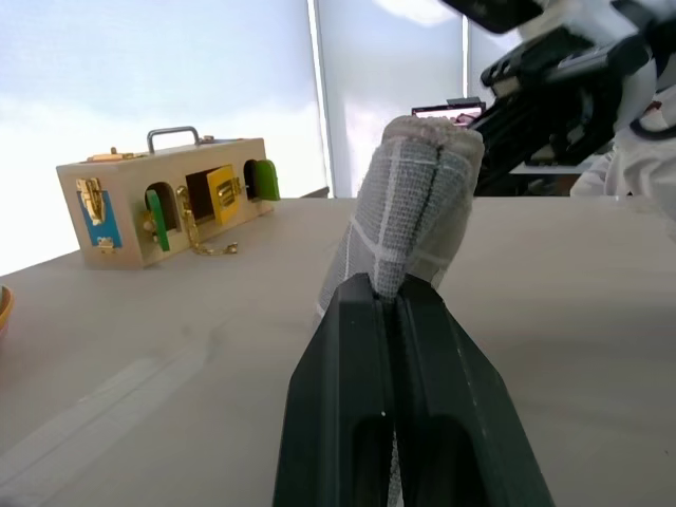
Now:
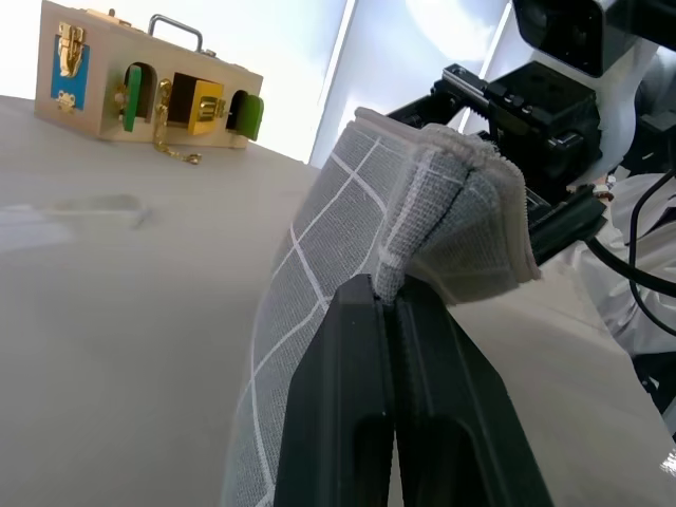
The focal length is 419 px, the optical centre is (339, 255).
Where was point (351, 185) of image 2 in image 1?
hidden
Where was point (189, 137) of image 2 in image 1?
[220, 226]
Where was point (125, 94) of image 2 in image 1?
[151, 219]
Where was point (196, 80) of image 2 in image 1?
[206, 174]
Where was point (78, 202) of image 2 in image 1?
[149, 344]
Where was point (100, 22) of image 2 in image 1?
[108, 166]
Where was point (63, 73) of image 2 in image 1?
[95, 222]
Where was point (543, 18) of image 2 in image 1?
moved
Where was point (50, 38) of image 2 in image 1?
[73, 196]
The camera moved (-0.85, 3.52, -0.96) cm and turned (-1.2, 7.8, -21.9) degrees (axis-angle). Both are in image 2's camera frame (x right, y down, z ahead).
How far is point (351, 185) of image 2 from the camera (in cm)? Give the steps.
In image 1: hidden, so can't triangulate
Depth ~ 14.1 cm
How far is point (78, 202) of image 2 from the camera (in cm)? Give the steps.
In image 1: (149, 344)
Lens distortion: small
Without the rotation = (149, 344) rotated by (1.2, -7.8, 21.9) degrees = (57, 247)
Shift in y = 247 - 202 = 45 px
Pixels from centre = 247 - 255 = -8 px
Depth = (focal length * move down - pixels from centre * move ahead) / shift = (419 * 3.52 - (-8) * (-0.96)) / 45 = (1474.88 - 7.68) / 45 = 1467.2 / 45 = 32.6 cm
